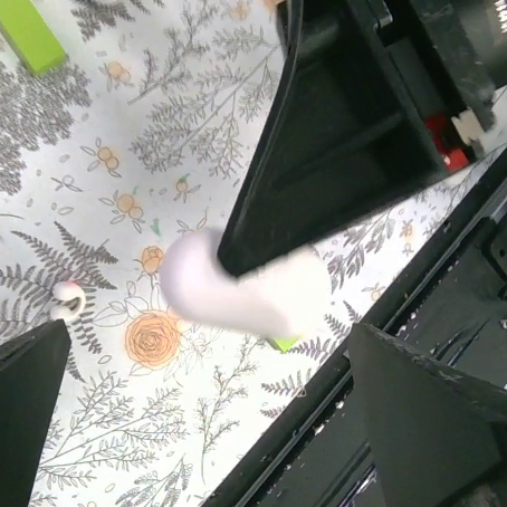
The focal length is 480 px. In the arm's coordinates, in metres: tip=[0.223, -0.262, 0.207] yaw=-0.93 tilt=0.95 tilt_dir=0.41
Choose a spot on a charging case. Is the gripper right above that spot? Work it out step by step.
Charging case: pixel (279, 304)
Where the gripper would land: (123, 311)
Error right in the picture ~ 0.034 m
Error up in the picture ~ 0.009 m
Picture right, in the arm's axes = (cos(yaw), sin(yaw)) = (cos(-0.93), sin(-0.93)) = (0.598, -0.802)
Picture up, in the arm's axes = (-sin(yaw), cos(yaw)) = (0.802, 0.598)
Move = error right * picture right + error up * picture up = 0.034 * (0.598, -0.802) + 0.009 * (0.802, 0.598) = (0.028, -0.022) m
New position = tip + move = (0.223, -0.262) + (0.028, -0.022) = (0.251, -0.284) m
Distance to move = sqrt(0.028**2 + (-0.022)**2) = 0.036 m
Lined up (within 0.02 m)? 0.036 >= 0.02, so no
